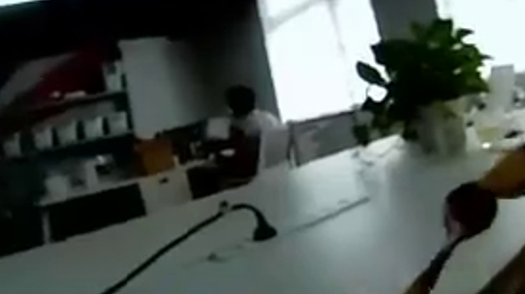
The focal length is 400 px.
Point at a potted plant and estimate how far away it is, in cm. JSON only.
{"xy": [433, 67], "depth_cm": 102.8}
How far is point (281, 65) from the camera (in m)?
4.386
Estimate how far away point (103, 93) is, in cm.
434.7
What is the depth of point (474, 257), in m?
0.353
